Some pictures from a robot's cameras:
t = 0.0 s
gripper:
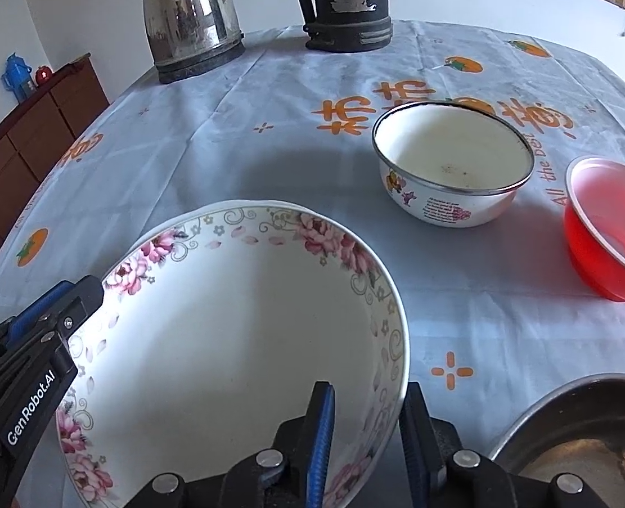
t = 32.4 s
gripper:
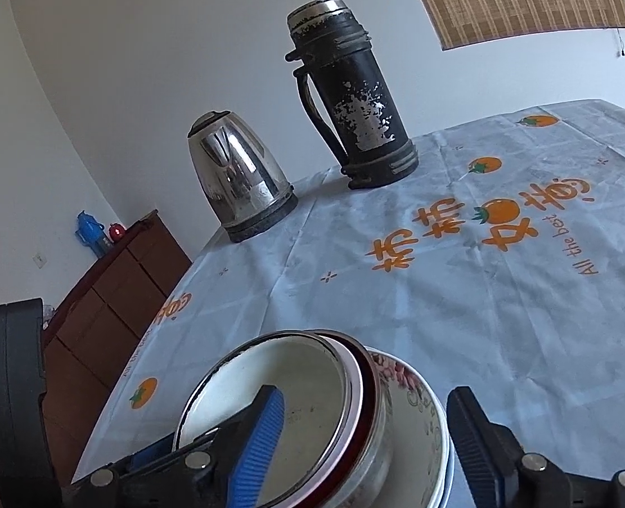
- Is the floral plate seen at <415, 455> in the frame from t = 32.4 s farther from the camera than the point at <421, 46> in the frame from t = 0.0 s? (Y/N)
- N
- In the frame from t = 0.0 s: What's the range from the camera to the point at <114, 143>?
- 394 mm
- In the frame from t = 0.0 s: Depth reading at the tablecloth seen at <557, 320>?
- 162 mm
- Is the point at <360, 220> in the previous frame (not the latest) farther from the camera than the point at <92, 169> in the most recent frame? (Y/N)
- N
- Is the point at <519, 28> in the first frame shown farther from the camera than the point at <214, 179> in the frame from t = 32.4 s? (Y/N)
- Y
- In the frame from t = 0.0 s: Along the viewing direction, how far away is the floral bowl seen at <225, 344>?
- 176 mm
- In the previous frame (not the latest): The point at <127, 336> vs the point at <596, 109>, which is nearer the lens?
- The point at <127, 336>
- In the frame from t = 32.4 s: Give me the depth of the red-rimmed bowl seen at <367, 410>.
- 128 mm
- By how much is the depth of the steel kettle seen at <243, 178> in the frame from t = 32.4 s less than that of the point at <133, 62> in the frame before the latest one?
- 1144 mm
